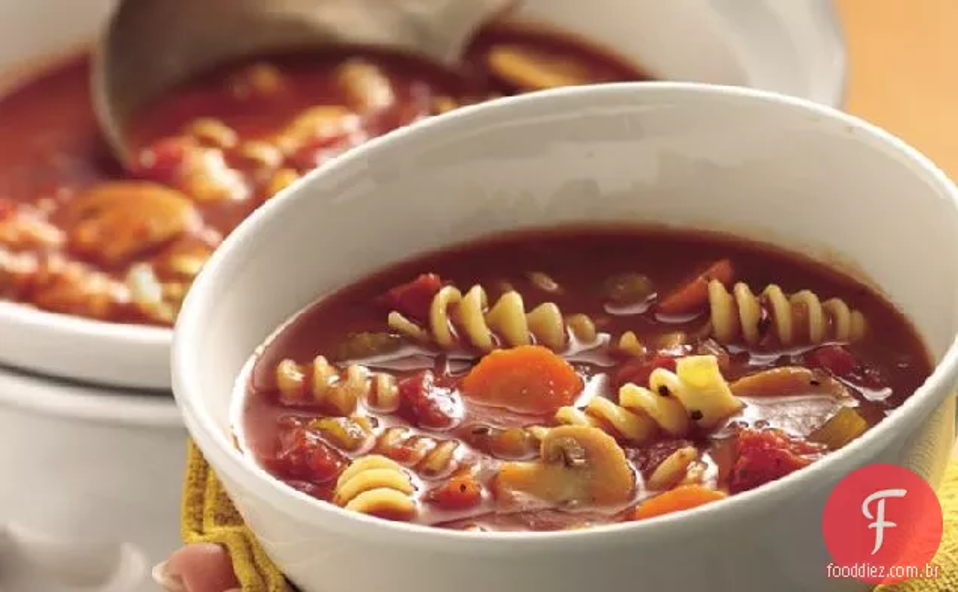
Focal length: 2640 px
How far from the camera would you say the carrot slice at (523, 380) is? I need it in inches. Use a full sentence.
Looking through the camera, the carrot slice at (523, 380) is about 19.2in away.
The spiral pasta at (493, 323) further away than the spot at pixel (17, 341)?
No.
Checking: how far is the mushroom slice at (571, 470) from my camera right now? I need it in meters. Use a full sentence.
The camera is separated from the mushroom slice at (571, 470) by 0.455m.
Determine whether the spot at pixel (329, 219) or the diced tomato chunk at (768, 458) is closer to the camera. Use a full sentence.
Between the diced tomato chunk at (768, 458) and the spot at pixel (329, 219), the nearer to the camera turns out to be the diced tomato chunk at (768, 458).
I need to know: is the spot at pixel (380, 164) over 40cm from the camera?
Yes.
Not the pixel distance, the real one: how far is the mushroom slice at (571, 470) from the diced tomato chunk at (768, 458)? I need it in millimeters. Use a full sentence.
A string stretched from the mushroom slice at (571, 470) to the diced tomato chunk at (768, 458) would measure 34mm.
